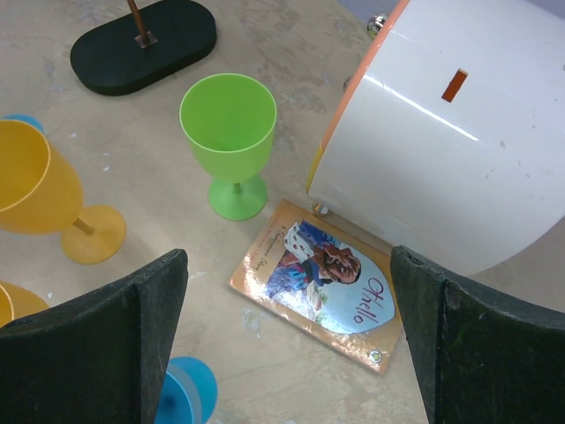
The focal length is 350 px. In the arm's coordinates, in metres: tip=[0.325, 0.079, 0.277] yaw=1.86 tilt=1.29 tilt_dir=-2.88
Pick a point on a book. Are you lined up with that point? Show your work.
Book: pixel (305, 269)
Spot straight below the gripper: (268, 321)
Gap right in the picture ≈ 0.041 m
Gap up in the picture ≈ 0.058 m
Picture right, in the arm's axes = (cos(yaw), sin(yaw)) = (cos(1.86), sin(1.86)) = (-0.285, 0.958)
Picture up, in the arm's axes = (-sin(yaw), cos(yaw)) = (-0.958, -0.285)
Move = gap right × picture right + gap up × picture up = 0.041 × (-0.285, 0.958) + 0.058 × (-0.958, -0.285) = (-0.067, 0.023) m
New position = tip + move = (0.325, 0.079) + (-0.067, 0.023) = (0.258, 0.102) m
Length of the move = √((-0.067)² + 0.023²) = 0.071 m
Lined up (within 0.02 m)? 0.071 ≥ 0.02, so no
